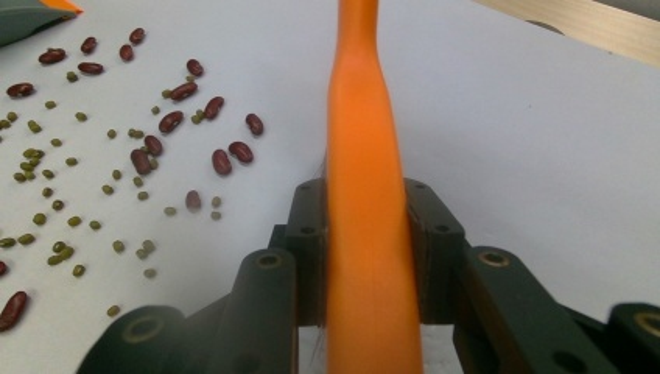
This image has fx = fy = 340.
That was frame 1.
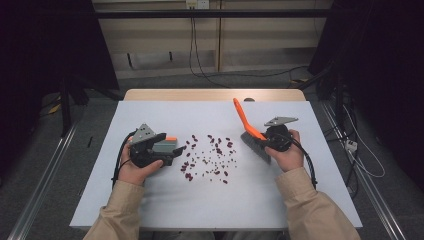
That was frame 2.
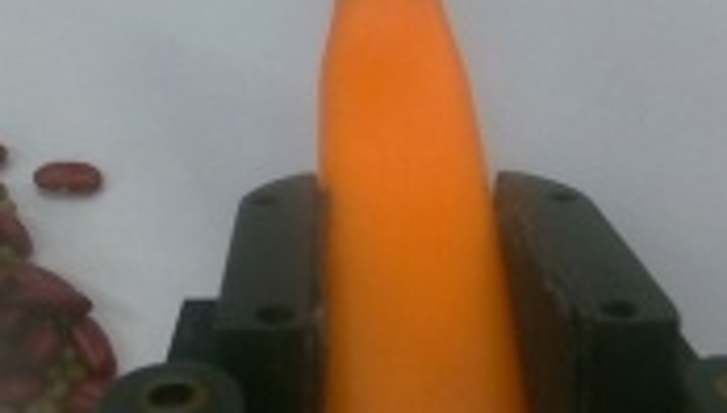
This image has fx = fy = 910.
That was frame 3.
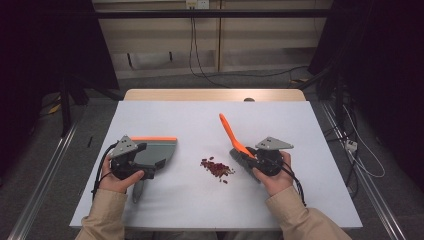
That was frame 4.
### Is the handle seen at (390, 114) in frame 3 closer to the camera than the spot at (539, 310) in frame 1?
no

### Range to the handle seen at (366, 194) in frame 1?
about 8.7 cm

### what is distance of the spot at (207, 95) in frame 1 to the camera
about 20.8 cm

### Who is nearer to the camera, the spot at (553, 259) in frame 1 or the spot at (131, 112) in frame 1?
the spot at (553, 259) in frame 1

